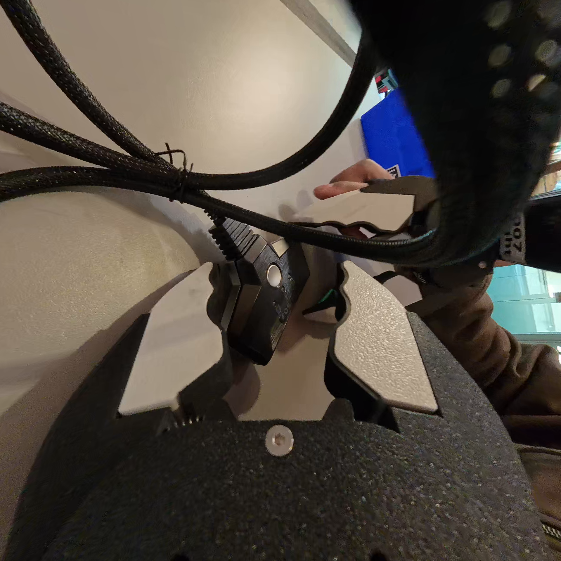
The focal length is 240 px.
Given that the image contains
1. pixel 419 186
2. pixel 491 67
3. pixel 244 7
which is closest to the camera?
pixel 491 67

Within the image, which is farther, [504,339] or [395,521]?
[504,339]

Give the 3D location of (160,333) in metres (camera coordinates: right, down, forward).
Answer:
(-0.041, 0.018, 0.080)

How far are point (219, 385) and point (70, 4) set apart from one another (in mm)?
185

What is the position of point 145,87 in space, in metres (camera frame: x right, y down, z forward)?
(-0.075, -0.108, 0.132)

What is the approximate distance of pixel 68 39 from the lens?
10.8 centimetres

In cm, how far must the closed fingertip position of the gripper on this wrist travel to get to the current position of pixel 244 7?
25.2

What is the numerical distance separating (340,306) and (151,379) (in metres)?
0.074

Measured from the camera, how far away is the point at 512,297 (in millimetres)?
3514

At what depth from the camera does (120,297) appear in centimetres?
10.7

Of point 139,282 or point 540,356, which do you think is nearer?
point 139,282

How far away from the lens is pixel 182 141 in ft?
0.472

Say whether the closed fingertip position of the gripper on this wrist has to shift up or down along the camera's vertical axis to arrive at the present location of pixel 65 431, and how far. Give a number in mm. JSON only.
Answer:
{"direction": "down", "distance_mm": 45}

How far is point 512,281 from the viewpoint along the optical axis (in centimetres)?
363.3

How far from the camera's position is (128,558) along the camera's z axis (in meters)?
0.036

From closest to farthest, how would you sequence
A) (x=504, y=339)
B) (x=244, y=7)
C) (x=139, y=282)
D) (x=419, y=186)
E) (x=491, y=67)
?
(x=491, y=67), (x=139, y=282), (x=419, y=186), (x=244, y=7), (x=504, y=339)

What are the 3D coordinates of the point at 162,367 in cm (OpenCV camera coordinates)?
(-3.5, 2.6, 6.9)

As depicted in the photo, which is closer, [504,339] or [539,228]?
[539,228]

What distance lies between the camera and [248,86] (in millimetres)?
202

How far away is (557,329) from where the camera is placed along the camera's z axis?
313.6cm

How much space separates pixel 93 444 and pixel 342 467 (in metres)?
0.054

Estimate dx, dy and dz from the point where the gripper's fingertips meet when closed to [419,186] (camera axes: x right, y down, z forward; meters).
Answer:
(0.102, -0.059, 0.027)

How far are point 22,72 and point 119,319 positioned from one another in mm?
106

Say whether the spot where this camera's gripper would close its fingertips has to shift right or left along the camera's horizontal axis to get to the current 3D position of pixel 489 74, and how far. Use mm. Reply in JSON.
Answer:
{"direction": "right", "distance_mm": 31}

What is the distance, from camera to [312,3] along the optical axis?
1.126 ft

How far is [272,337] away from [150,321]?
0.242 ft

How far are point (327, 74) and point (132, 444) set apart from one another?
1.514 ft
